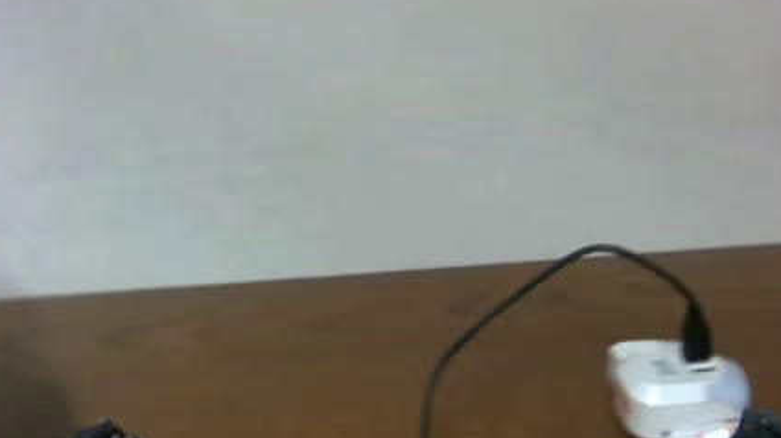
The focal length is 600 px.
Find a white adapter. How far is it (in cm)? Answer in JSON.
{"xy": [680, 398], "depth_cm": 32.9}
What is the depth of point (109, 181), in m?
0.615
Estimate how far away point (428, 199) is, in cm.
61.6
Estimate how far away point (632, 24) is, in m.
0.543
